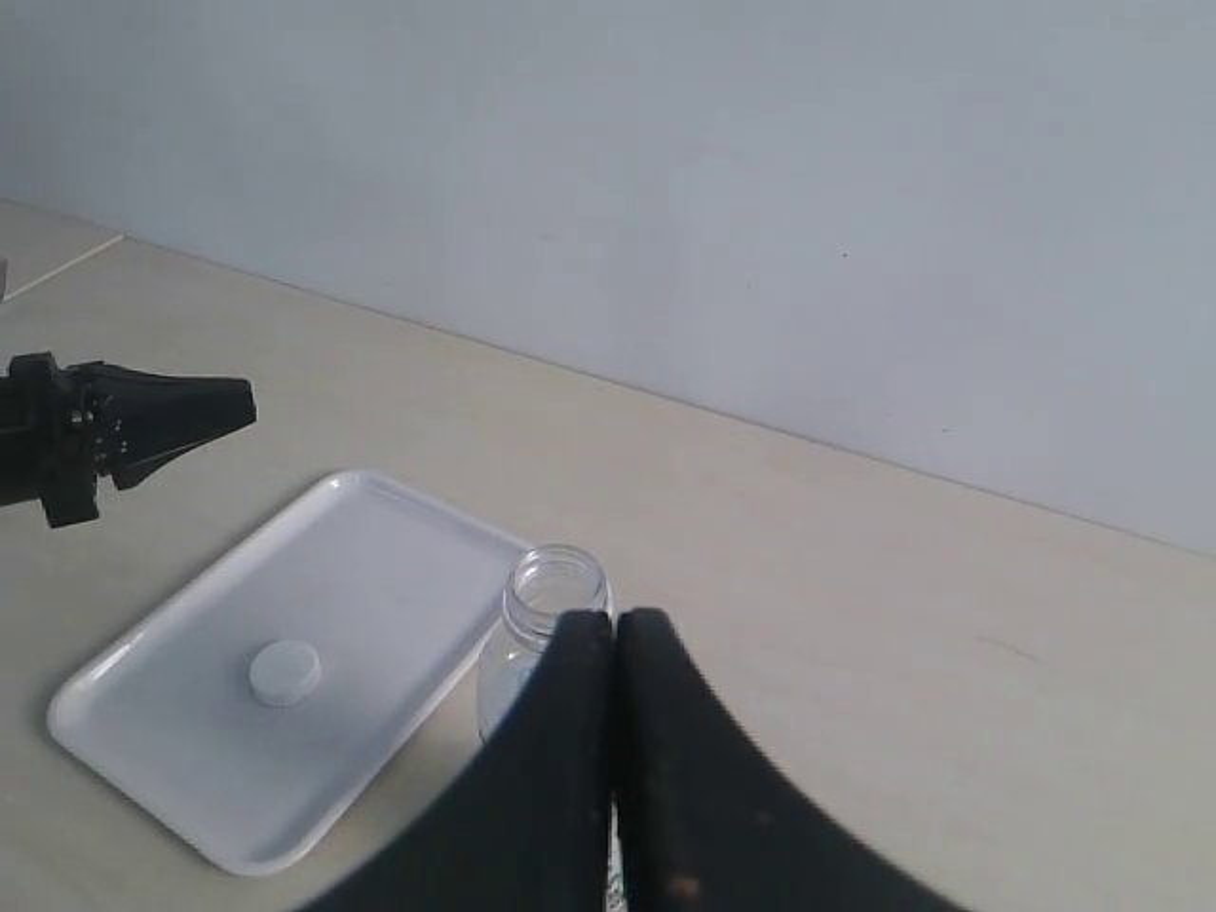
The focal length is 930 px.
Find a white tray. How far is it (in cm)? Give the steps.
Pixel: (369, 570)
Edge pixels: (150, 810), (423, 496)
Size in the image = √((423 − 150)² + (810 − 496)²) = 416 px
Real size ≈ 25.6 cm
Depth = focal length × real size ÷ size in the image = 930 × 25.6 ÷ 416 = 57.2 cm
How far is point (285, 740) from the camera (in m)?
0.539
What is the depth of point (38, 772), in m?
0.526
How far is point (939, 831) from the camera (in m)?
0.504
